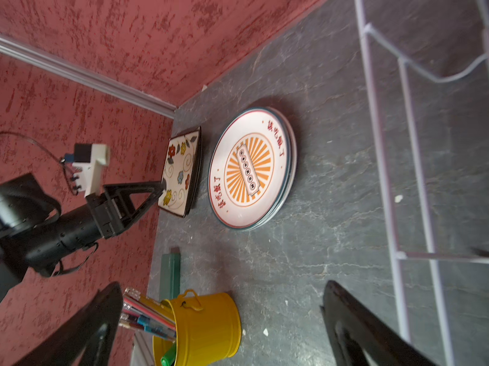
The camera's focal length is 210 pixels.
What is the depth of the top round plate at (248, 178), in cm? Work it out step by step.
True size ≈ 19.5 cm
Edge pixels: (231, 227), (268, 110)
Size in the image = √((268 - 231)² + (227 - 110)²) = 123 px
Distance = focal length × true size / size in the image = 210 × 19.5 / 123 = 33.3 cm
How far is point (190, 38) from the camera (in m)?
0.461
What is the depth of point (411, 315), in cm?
18.4
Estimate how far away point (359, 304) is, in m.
0.075
